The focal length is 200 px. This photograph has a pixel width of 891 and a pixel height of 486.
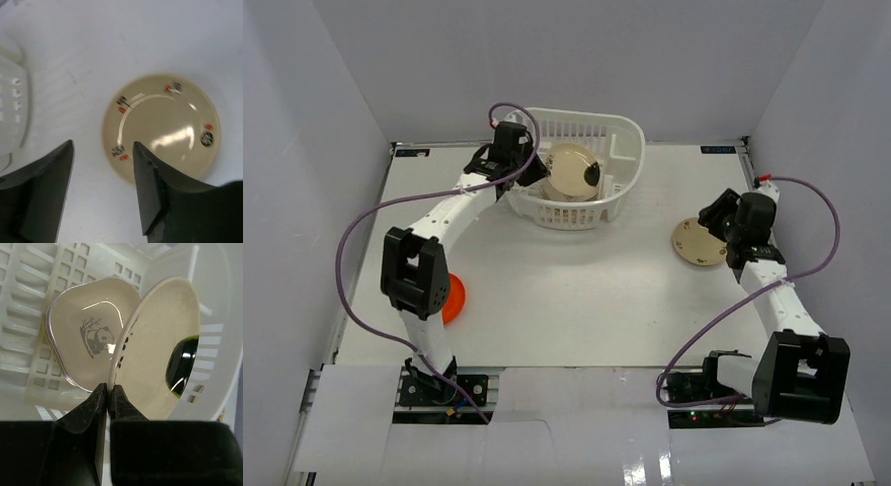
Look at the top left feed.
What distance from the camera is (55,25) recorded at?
39.7cm

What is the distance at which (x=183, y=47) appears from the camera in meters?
0.290

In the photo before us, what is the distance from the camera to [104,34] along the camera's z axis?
34.8cm

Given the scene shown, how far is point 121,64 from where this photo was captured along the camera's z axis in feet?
1.066

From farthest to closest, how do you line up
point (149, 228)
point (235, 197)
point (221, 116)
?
point (221, 116)
point (149, 228)
point (235, 197)

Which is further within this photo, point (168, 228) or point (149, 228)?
point (149, 228)

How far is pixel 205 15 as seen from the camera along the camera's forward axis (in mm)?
285

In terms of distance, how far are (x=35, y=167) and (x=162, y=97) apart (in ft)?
0.742

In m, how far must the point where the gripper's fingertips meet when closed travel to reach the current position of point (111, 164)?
0.155

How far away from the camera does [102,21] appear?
354mm

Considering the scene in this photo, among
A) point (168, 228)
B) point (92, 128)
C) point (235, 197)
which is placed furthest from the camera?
point (92, 128)

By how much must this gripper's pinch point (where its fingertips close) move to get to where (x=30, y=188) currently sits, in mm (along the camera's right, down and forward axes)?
(-18, 5, -81)

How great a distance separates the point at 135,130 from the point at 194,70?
0.387 ft

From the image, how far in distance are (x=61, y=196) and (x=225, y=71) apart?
0.829 feet

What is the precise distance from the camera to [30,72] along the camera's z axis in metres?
0.402

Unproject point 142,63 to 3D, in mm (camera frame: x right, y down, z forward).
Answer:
(32, -90, 312)

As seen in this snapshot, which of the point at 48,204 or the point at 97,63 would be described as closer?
the point at 48,204

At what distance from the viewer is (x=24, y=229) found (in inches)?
2.62

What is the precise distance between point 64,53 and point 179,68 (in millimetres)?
221

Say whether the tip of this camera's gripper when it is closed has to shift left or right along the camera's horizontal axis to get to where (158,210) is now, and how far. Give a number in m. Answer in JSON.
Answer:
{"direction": "right", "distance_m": 0.027}

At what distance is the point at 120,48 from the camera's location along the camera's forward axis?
331 mm

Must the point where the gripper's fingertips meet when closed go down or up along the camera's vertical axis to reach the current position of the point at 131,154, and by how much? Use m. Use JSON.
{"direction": "down", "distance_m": 0.030}

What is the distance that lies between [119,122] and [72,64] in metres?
0.149

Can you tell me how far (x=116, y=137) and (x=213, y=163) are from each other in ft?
0.453

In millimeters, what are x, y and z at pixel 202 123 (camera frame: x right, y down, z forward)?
(104, 2, 260)

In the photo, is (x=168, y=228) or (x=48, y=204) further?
(x=48, y=204)

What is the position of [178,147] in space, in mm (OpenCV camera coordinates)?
(76, 35, 268)
